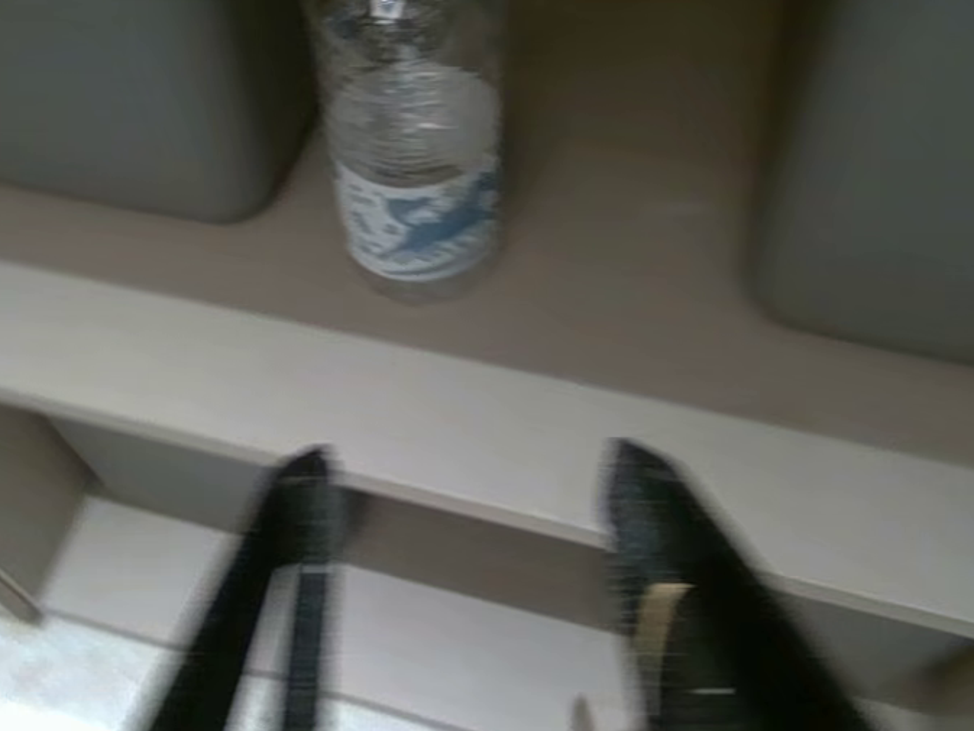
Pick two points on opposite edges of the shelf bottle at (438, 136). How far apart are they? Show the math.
True size: about 6.9 cm
Endpoints: (324, 136), (501, 136)
Size in pixels = 501 - 324 = 177 px
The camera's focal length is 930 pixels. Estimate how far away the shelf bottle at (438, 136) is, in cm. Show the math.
Distance from the camera = focal length * true size / size in pixels = 930 * 6.9 / 177 = 36.3 cm
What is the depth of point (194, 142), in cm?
40.0
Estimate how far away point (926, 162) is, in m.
0.30
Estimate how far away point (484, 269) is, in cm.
42.2
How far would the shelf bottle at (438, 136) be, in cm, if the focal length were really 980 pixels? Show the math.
Distance from the camera = focal length * true size / size in pixels = 980 * 6.9 / 177 = 38.2 cm
